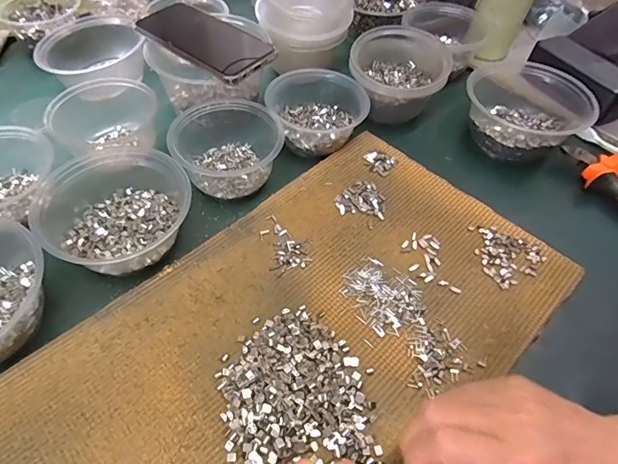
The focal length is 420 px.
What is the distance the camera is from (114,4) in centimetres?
63.0

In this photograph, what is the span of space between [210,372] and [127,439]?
0.237ft

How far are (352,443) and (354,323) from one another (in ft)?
0.31

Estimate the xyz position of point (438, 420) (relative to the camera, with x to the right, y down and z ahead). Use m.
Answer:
(0.074, 0.108, 0.244)

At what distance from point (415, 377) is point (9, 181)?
0.44 meters

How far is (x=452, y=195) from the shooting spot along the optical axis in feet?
1.49

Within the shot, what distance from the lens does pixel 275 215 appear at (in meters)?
0.42

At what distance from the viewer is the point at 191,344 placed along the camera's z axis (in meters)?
0.34

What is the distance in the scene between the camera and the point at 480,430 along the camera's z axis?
0.770 ft

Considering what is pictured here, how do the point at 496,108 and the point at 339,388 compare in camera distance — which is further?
the point at 496,108

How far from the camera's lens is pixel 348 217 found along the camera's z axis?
43.0 cm

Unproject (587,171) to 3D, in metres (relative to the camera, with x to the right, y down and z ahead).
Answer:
(0.307, -0.066, 0.482)

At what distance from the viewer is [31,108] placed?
1.641ft

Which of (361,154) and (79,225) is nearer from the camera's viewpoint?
(79,225)

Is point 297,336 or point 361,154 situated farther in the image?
point 361,154

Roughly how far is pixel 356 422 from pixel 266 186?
0.26 meters

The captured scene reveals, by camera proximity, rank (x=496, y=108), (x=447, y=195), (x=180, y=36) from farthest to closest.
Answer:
(x=180, y=36), (x=496, y=108), (x=447, y=195)

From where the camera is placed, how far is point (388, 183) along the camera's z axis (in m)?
0.46

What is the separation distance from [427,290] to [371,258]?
57mm

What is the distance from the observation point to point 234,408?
300 millimetres

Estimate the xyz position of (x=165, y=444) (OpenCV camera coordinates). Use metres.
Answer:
(-0.102, 0.151, 0.291)

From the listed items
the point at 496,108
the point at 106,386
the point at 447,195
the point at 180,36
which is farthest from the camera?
the point at 180,36

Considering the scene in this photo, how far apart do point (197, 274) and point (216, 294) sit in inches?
1.08
